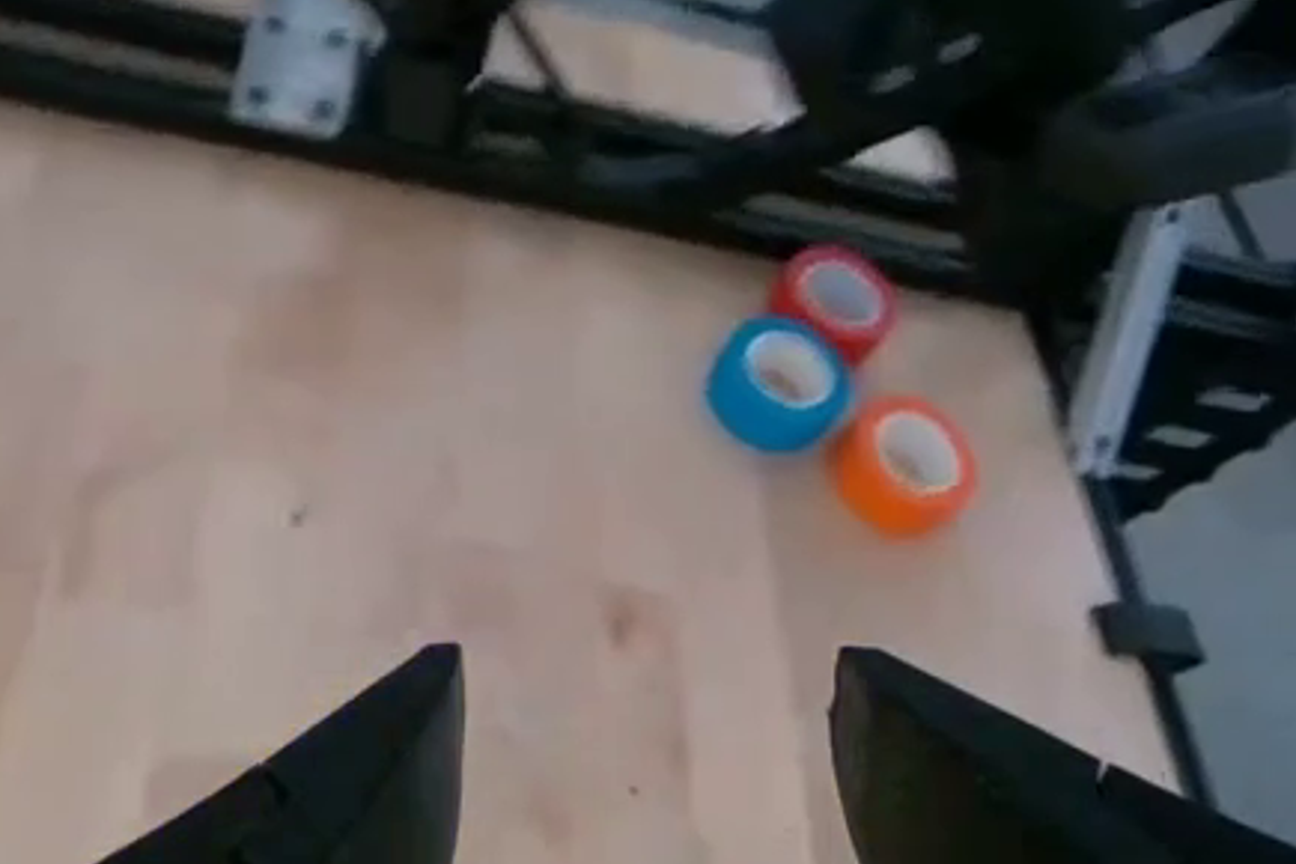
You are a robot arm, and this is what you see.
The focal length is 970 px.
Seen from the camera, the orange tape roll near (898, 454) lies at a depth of 446 mm.
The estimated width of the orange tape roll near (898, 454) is 60 mm.
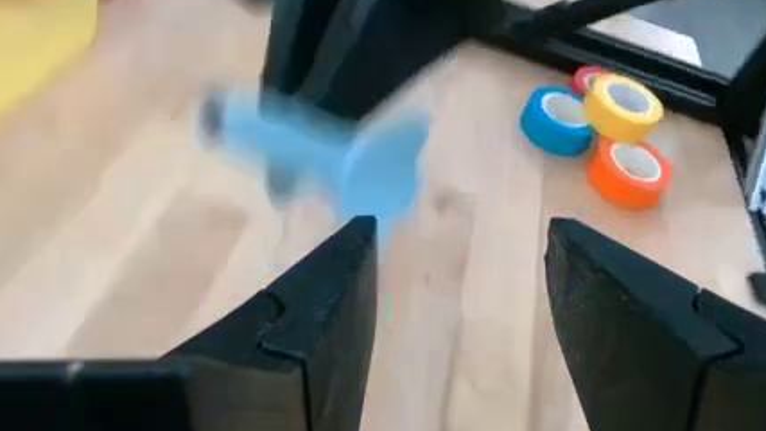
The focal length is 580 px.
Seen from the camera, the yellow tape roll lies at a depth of 486 mm.
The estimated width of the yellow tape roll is 57 mm.
